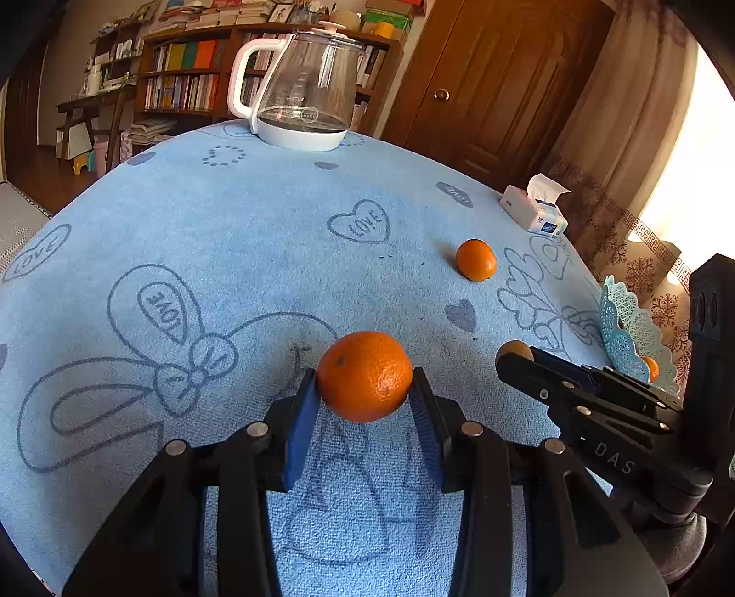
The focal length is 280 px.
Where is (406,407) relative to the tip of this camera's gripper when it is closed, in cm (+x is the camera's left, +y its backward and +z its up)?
(-2.3, -1.7, -2.3)

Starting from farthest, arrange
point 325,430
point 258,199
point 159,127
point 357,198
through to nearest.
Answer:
point 159,127, point 357,198, point 258,199, point 325,430

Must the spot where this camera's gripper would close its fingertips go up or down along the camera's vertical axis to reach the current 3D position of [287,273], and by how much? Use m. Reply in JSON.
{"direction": "up", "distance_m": 0.055}

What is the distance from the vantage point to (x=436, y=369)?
17.1 centimetres

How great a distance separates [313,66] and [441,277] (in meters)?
0.34

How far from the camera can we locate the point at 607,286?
25.8cm

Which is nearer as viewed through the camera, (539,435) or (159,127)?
(539,435)

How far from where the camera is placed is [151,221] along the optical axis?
6.71 inches

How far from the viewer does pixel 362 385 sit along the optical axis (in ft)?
0.32

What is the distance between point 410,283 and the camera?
22.2 cm

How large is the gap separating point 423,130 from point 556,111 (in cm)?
73.6

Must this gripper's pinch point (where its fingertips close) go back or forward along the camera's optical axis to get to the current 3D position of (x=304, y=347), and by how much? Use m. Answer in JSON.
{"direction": "forward", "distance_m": 0.022}

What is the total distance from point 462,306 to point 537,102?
144.3cm

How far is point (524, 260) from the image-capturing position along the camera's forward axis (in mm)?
328

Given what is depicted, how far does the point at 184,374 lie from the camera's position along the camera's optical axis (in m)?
0.11

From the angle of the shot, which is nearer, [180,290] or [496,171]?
[180,290]

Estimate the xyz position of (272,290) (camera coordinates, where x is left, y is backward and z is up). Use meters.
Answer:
(0.058, -0.172, 0.008)

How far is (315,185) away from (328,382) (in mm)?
239

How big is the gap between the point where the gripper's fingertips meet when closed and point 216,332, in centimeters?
8.3

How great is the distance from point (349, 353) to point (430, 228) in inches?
9.03

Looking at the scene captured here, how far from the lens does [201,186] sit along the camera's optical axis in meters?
0.22

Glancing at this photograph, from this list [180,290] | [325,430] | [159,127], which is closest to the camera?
[325,430]

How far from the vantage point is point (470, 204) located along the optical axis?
1.313 feet

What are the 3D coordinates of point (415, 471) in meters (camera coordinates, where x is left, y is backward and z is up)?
(-0.025, -0.119, -0.082)

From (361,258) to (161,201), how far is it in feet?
0.61

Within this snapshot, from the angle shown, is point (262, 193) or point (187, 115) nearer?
point (262, 193)

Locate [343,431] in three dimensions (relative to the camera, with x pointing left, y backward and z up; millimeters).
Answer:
(10, -125, -62)
